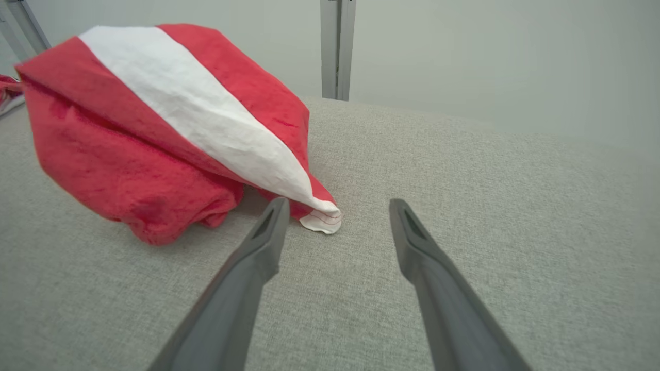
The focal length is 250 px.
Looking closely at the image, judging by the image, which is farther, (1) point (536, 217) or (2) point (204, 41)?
(1) point (536, 217)

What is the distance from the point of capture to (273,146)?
0.15m

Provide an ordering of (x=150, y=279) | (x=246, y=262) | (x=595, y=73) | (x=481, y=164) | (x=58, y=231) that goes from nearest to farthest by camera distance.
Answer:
(x=246, y=262)
(x=150, y=279)
(x=58, y=231)
(x=481, y=164)
(x=595, y=73)

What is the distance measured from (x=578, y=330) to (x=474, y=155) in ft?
0.57

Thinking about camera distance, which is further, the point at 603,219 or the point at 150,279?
the point at 603,219

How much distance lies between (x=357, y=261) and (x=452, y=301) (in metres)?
0.11

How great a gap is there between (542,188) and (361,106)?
0.23m

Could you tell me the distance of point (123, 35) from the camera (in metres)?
0.13

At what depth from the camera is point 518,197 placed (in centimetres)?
22.2

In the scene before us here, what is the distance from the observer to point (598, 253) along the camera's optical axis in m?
0.18

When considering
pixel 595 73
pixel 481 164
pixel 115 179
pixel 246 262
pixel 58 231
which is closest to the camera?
pixel 246 262

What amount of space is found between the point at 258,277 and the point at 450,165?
23.0cm

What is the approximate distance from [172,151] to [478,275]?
0.20m

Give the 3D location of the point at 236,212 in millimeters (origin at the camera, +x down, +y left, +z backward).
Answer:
(22, 71, -196)

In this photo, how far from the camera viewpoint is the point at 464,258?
17.3 cm

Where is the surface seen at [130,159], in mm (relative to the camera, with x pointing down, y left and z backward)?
(-13, 108, -136)

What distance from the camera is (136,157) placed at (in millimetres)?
137

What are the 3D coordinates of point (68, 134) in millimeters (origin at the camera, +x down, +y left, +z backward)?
(-25, 132, -123)

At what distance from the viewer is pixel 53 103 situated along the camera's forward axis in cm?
12.4

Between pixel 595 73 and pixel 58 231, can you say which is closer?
pixel 58 231

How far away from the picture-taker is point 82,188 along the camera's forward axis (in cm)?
13.0

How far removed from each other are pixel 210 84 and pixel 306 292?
0.13m

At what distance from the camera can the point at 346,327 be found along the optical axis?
141mm
